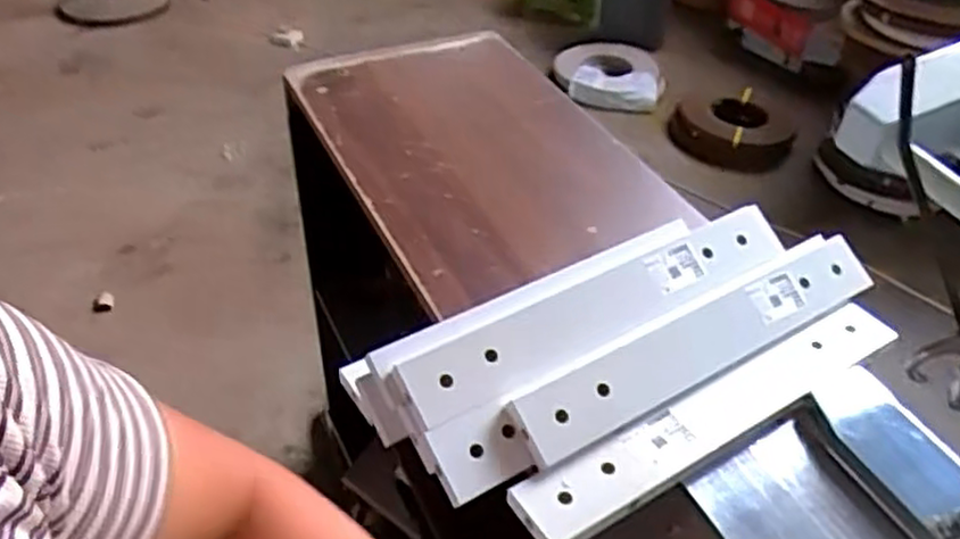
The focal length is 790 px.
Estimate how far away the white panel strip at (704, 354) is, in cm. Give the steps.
Endpoints: (525, 436), (856, 254)
Real span ≈ 34.1 cm
Apparent span = sqrt((856 - 525)^2 + (436 - 254)^2) = 378 px
Distance = focal length * real span / apparent span = 790 * 34.1 / 378 = 71.3 cm
